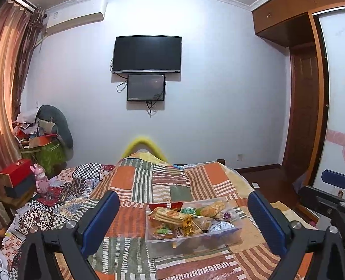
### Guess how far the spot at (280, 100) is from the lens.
1.88 metres

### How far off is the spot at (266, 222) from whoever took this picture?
0.07 metres

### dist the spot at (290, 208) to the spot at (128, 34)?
2.57 metres

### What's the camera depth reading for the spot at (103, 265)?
0.28 metres

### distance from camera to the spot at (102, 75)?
1.49 metres

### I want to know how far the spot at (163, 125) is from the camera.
1.72 metres

